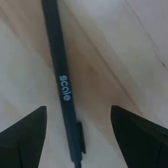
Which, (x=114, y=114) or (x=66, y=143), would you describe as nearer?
(x=114, y=114)

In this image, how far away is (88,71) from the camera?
0.11 m

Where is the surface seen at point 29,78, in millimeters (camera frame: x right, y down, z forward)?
(-41, -4, 109)

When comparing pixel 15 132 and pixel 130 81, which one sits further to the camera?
pixel 130 81

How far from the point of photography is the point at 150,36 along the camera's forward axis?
102 mm

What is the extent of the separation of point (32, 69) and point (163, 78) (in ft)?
0.30

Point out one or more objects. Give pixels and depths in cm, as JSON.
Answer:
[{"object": "black pen", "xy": [63, 88], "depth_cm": 10.7}]

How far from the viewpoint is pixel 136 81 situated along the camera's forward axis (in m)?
0.11

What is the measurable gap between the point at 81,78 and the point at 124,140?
0.05 metres

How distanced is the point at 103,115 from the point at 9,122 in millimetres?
78

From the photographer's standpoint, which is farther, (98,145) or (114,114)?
(98,145)

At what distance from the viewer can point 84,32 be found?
100 millimetres

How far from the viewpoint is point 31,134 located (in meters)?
0.07

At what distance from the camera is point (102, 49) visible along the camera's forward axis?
10.4 cm

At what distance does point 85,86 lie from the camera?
0.11m

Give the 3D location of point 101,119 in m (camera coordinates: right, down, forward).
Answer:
(0.013, 0.028, 0.119)

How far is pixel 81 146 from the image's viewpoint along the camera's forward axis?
12.6 cm

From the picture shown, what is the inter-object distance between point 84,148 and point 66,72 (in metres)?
0.07
